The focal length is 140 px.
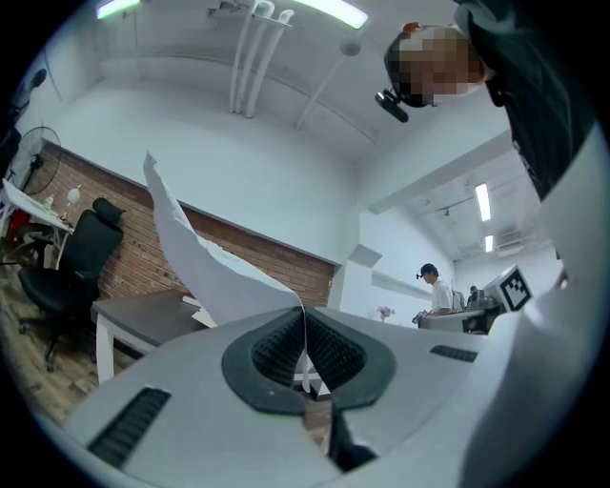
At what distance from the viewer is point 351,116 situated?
1.57 m

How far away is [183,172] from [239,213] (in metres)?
0.66

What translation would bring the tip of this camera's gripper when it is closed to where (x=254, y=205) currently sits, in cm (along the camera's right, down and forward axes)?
(-43.7, -36.9, 111.4)

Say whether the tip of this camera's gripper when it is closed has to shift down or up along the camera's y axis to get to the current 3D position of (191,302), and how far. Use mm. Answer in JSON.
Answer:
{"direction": "down", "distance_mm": 356}

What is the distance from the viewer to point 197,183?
1027 millimetres

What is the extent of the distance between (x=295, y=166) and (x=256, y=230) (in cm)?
90.1

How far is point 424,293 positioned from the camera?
7.662ft

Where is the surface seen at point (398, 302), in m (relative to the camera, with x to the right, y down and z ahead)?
(1.581, 1.025, 2.019)

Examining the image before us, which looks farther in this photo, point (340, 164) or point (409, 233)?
point (409, 233)

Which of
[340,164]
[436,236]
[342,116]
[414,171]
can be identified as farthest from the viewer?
[436,236]

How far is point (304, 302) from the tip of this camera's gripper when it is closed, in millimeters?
1363

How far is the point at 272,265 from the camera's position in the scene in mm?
1308

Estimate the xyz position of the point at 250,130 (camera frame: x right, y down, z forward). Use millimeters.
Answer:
(-621, -1299, 1384)

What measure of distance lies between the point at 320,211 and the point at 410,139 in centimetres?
134.1

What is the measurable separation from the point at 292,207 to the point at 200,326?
118.9cm

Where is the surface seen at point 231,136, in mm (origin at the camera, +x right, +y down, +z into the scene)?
(-778, -1126, 1259)

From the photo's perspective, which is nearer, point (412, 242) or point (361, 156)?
point (361, 156)

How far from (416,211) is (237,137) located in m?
3.43

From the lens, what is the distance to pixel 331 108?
1432mm

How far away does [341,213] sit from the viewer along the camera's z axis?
5.526ft

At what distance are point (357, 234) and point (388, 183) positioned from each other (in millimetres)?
684

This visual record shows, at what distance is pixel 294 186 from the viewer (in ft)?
4.80

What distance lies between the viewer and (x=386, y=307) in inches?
63.16

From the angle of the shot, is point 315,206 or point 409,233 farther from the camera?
point 409,233

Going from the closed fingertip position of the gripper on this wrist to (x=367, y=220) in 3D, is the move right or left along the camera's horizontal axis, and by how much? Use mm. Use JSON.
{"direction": "right", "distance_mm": 714}

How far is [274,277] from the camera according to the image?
129.1cm

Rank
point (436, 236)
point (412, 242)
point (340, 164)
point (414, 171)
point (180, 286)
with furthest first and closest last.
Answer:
point (436, 236), point (412, 242), point (340, 164), point (414, 171), point (180, 286)
